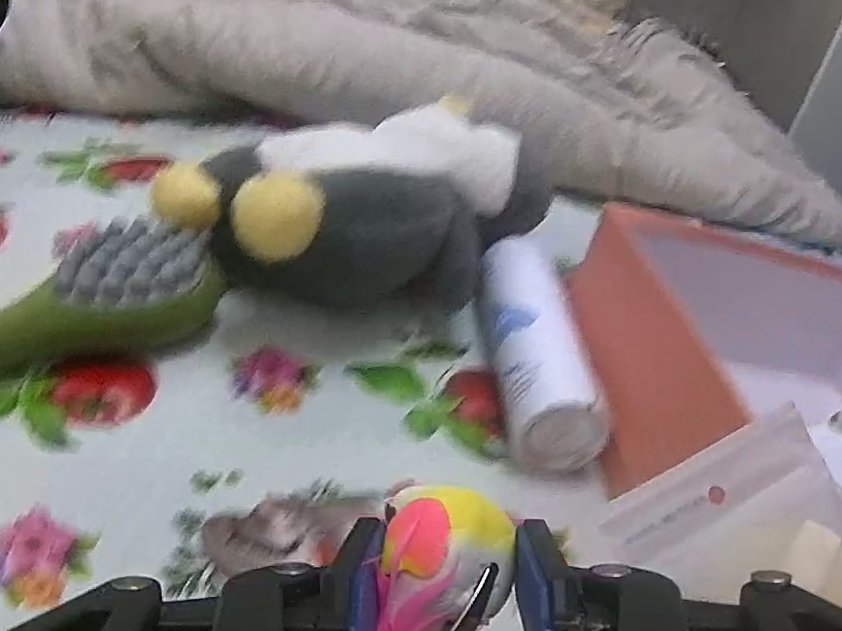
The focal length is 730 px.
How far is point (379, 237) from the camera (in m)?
0.432
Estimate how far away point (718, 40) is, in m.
2.111
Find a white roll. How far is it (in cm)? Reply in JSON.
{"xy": [542, 361], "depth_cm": 45.2}
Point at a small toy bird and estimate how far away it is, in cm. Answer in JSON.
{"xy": [450, 546], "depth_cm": 14.1}
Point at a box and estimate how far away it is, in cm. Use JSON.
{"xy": [668, 361], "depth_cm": 41.2}
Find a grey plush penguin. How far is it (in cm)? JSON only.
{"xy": [357, 225], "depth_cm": 42.1}
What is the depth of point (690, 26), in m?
2.074
